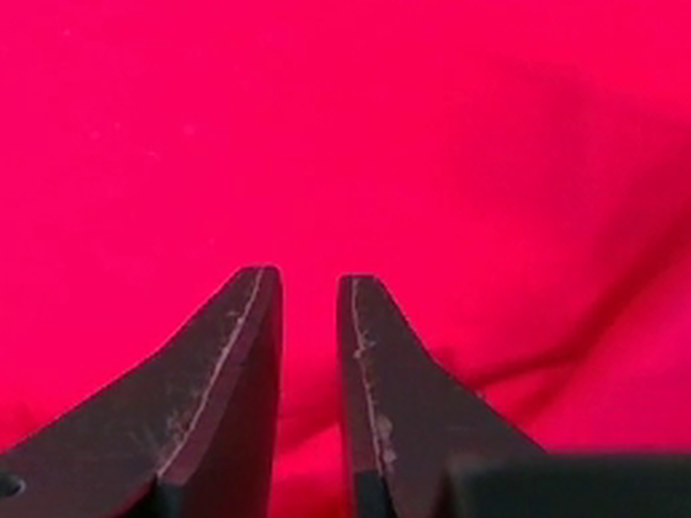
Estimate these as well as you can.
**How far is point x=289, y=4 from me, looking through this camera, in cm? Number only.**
25.2

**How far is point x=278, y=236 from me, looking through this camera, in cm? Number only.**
28.4

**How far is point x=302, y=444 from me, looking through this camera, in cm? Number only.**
31.4

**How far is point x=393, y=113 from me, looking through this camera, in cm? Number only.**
26.6

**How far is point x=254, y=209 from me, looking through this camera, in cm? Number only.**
28.1

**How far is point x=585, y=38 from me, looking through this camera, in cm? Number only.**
25.3

